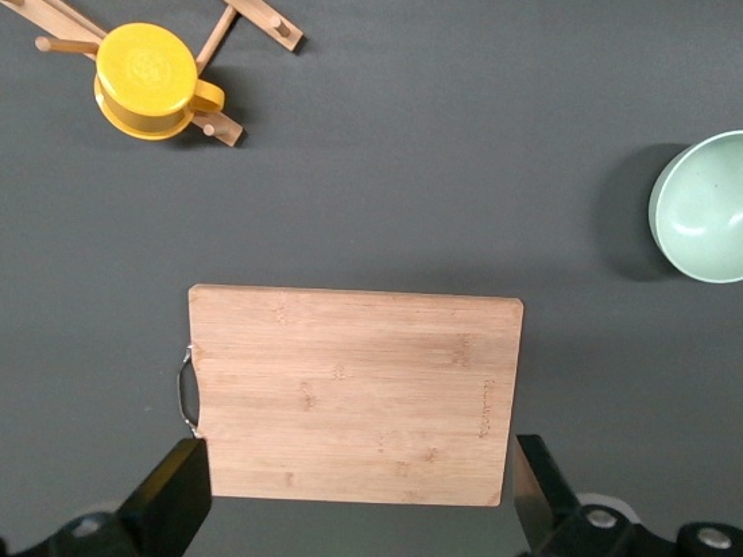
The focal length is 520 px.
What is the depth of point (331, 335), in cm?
52.7
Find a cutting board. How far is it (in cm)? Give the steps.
Location: (343, 395)
Endpoints: (198, 389), (511, 403)
Apparent size = sqrt((511 - 198)**2 + (403 - 389)**2) = 313 px
Physical size ~ 32.6 cm
Depth = focal length * physical size / apparent size = 520 * 32.6 / 313 = 54.2 cm
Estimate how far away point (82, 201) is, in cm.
50.1
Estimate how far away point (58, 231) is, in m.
0.508
